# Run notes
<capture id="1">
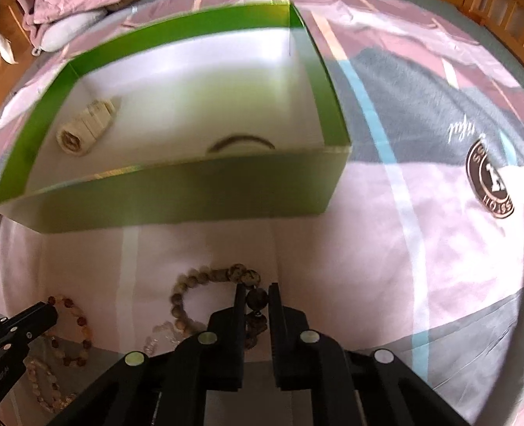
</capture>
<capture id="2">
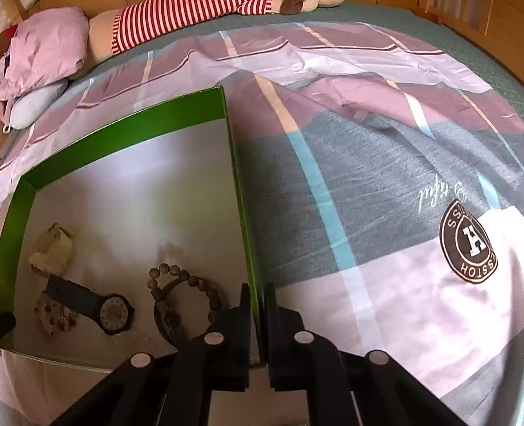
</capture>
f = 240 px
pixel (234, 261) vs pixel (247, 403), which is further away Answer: pixel (234, 261)
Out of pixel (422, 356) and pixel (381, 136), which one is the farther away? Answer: pixel (381, 136)
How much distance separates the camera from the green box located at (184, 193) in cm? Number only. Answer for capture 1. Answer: 12.5
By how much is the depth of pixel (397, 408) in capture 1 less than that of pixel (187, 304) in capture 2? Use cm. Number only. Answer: 12.8
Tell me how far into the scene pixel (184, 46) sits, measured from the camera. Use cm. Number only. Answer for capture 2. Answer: 43.6
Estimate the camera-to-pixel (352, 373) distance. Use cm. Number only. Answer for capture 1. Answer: 6.2
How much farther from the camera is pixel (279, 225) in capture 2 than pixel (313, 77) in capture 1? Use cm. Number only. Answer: 5.4
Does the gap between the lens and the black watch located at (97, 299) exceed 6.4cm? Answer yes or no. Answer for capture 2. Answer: yes
